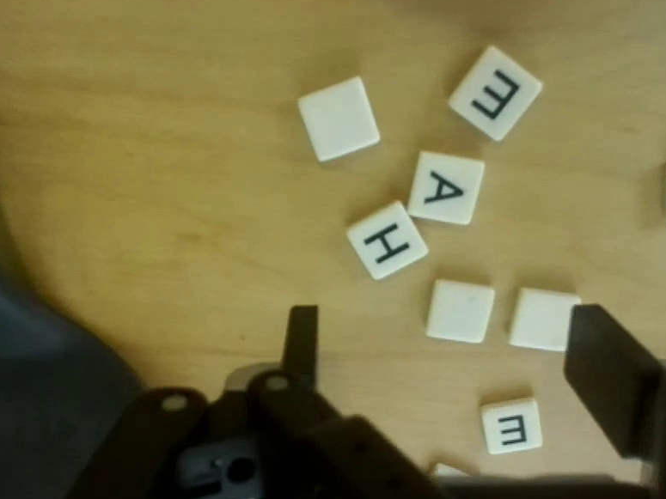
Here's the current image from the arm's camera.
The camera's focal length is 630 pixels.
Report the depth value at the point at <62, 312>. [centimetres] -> 20.4
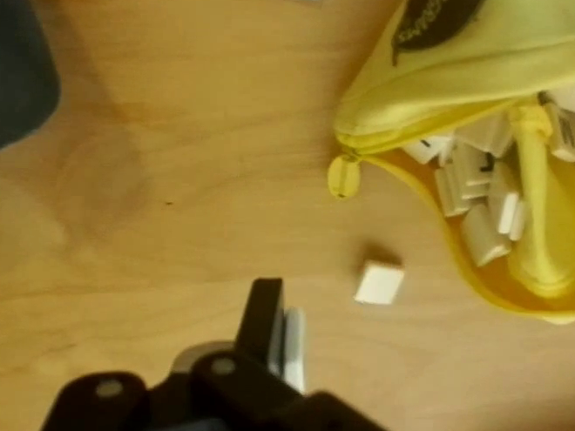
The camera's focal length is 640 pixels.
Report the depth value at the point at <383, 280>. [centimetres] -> 27.2
